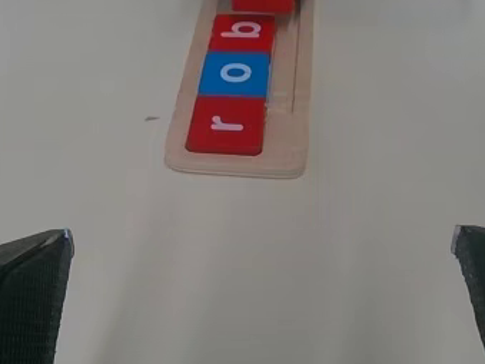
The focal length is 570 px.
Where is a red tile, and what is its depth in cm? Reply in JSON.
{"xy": [228, 123], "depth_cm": 25.2}
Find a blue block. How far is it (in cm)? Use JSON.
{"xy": [228, 73], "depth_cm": 27.3}
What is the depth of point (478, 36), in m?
0.28
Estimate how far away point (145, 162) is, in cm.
24.7
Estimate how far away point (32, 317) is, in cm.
8.3
